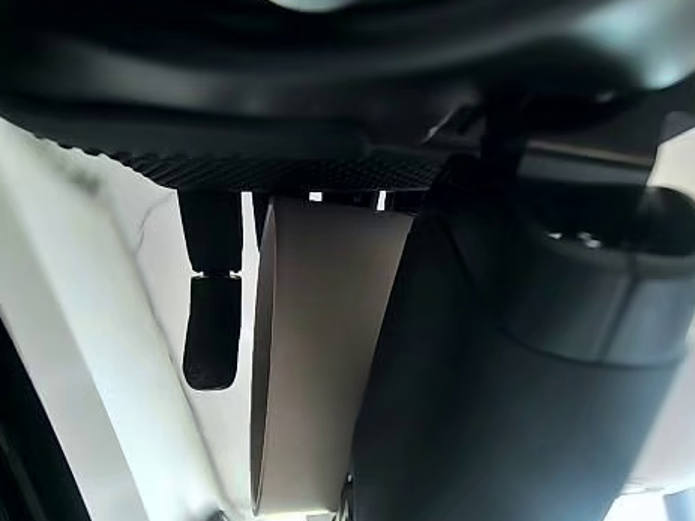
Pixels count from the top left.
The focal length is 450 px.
- Between point <152, 192> and point <457, 365>, which is nearer the lens?
- Point <457, 365>.
- Point <388, 74> — depth? Roughly is fine. Write numbers in words.
- Fifty-four millimetres.
- Taking point <349, 464> as the closer one, how much farther is point <227, 222>? Roughly is fine. Write numbers in words.
- Fifty-five millimetres.
